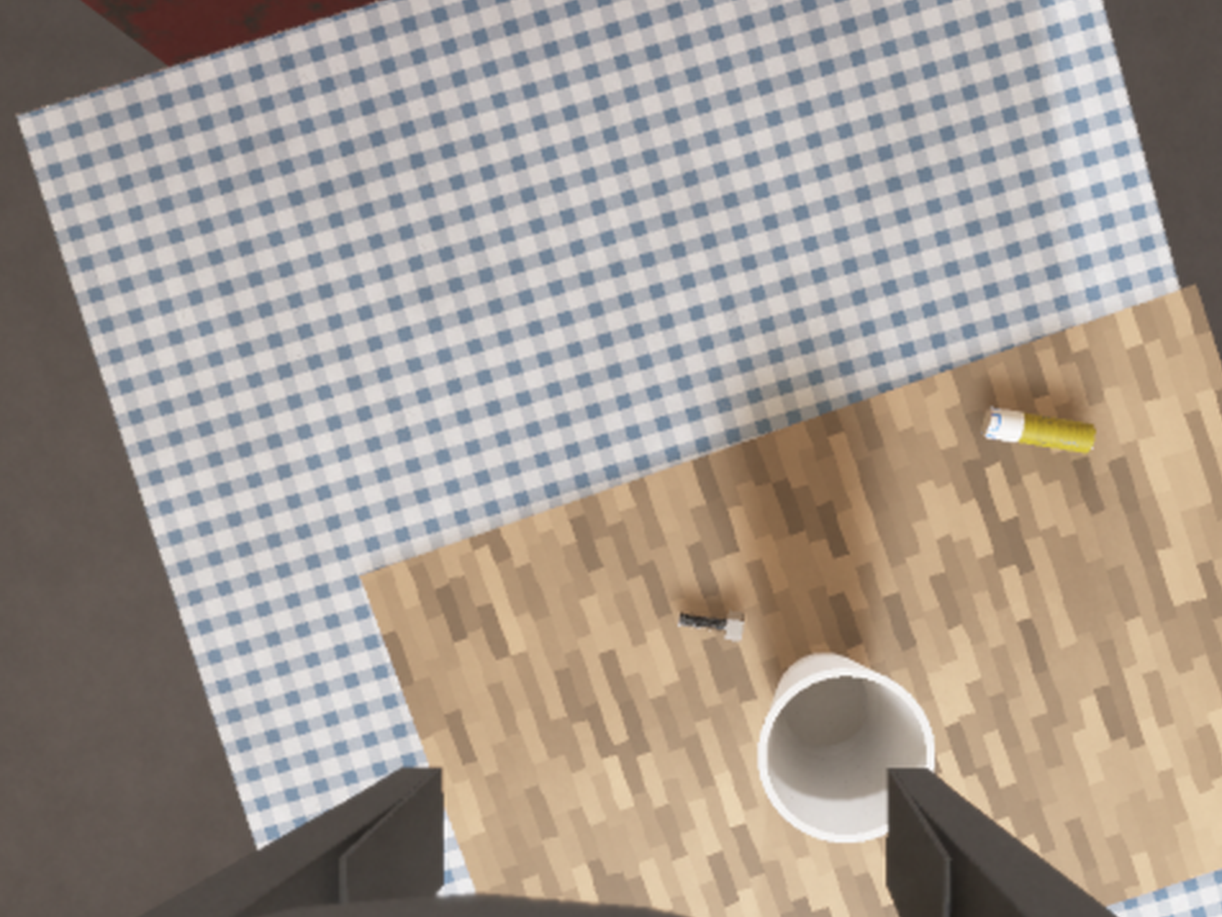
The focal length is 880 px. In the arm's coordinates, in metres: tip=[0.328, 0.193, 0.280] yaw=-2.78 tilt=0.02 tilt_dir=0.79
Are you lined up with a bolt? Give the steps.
Bolt: at (707, 622)
Where the gripper would land: (713, 619)
Offset right in the image ~ -0.003 m
Offset up in the image ~ -0.001 m
Image right, in the arm's axes = (cos(yaw), sin(yaw)) = (cos(-2.78), sin(-2.78)) = (-0.935, -0.354)
Image up, in the arm's axes = (-sin(yaw), cos(yaw)) = (0.354, -0.935)
Move = offset right * image right + offset up * image up = -0.003 * (-0.935, -0.354) + (-0.001) * (0.354, -0.935) = (0.002, 0.002) m
Goal = tip + move = (0.328, 0.193) + (0.002, 0.002) = (0.330, 0.195) m
Distance to move = sqrt(0.002**2 + 0.002**2) = 0.003 m
Lined up (within 0.02 m)? 0.003 < 0.02, so yes
